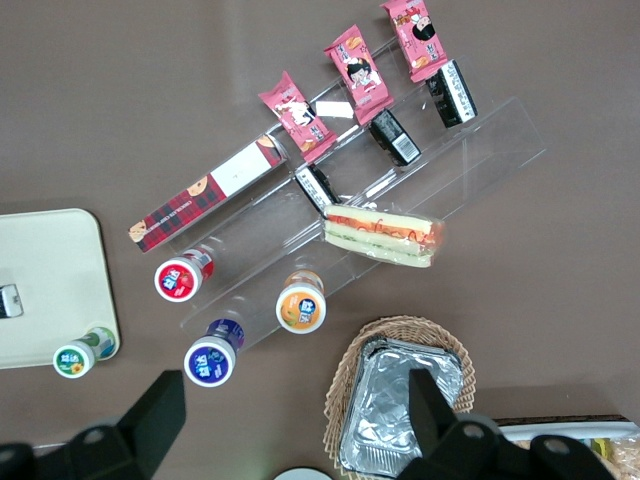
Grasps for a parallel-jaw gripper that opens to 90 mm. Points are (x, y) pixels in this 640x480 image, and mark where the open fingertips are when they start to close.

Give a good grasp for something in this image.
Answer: [[167, 252], [201, 297]]

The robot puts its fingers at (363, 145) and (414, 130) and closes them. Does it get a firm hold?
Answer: Yes

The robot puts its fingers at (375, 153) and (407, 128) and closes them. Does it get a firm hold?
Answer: Yes

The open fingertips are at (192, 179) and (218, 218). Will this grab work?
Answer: Yes

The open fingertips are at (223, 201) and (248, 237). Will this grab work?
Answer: No

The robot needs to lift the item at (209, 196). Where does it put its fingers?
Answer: [[198, 176], [224, 213]]

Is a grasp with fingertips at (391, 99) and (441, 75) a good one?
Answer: No

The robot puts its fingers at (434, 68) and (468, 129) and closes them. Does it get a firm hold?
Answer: Yes

